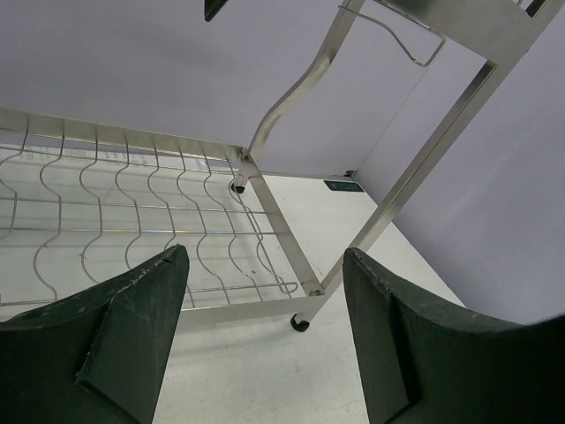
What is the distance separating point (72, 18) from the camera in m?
0.411

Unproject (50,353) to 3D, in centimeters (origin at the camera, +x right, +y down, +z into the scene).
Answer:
(-4.0, 2.5, 6.1)

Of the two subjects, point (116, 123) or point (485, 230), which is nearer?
point (116, 123)

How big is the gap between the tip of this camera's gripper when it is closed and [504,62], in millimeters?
219

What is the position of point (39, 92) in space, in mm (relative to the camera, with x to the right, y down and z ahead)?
(-310, -161, 449)

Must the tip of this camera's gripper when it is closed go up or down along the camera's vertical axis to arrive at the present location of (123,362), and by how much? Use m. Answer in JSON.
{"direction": "down", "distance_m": 0.022}

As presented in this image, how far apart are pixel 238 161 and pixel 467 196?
0.440m

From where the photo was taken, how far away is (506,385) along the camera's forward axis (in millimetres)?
48

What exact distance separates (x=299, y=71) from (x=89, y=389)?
0.599m

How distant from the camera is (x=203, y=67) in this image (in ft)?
1.708

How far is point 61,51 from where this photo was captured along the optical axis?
0.429 meters

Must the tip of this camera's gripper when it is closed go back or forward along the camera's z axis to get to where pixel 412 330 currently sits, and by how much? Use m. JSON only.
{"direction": "back", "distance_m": 0.078}

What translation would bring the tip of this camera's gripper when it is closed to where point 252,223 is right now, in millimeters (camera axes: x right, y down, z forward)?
(-32, -5, 394)

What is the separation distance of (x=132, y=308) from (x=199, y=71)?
49.8cm

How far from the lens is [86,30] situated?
42.4cm

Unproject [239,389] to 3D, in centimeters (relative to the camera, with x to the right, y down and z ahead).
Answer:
(-3.6, 17.5, 34.5)

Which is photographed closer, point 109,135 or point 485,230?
point 109,135

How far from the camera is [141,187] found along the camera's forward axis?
1.632 feet

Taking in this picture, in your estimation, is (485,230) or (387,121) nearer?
(485,230)

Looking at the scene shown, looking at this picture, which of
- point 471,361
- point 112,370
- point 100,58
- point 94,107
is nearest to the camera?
point 471,361

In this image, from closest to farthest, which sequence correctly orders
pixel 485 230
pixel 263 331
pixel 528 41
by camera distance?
pixel 528 41 < pixel 263 331 < pixel 485 230

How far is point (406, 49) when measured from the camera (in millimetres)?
605

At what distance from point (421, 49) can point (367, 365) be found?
0.732 metres

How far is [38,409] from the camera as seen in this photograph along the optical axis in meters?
0.063

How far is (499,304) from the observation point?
0.615 m

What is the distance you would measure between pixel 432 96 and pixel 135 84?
1.885 feet
